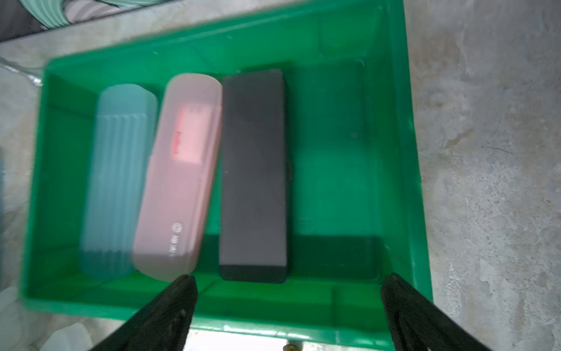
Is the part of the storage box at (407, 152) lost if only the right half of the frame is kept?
No.
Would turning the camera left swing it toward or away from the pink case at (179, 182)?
Toward.
